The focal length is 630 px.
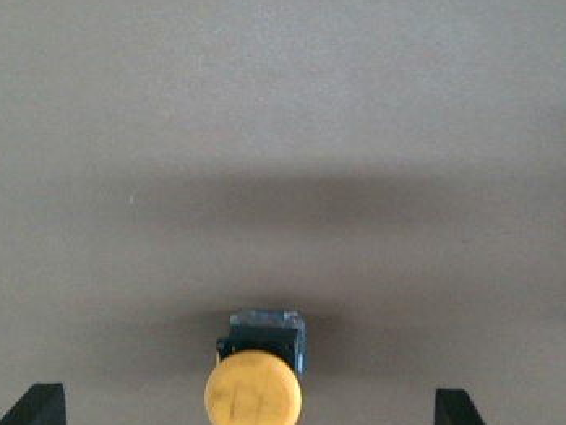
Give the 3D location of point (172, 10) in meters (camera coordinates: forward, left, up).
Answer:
(0.309, 0.055, 0.101)

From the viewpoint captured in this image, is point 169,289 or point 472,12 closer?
point 472,12

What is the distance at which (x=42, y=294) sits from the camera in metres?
0.336

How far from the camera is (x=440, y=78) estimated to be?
30.6 centimetres

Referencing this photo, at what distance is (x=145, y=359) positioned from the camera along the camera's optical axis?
33.8cm

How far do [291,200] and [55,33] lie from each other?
0.479ft

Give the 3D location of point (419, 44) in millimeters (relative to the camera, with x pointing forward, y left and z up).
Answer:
(304, -67, 83)

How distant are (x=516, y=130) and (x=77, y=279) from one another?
23.8 cm

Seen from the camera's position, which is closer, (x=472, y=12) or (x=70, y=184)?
(x=472, y=12)

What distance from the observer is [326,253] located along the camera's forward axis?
1.061 ft

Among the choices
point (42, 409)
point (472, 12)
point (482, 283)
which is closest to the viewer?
point (42, 409)

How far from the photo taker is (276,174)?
0.319 meters

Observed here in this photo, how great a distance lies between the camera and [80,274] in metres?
0.333

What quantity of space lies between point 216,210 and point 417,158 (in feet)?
0.345

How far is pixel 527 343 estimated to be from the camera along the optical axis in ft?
1.063

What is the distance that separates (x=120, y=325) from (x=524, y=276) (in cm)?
21.1

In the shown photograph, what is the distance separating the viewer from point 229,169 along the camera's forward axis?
320 millimetres

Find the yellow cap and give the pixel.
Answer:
[253,398]
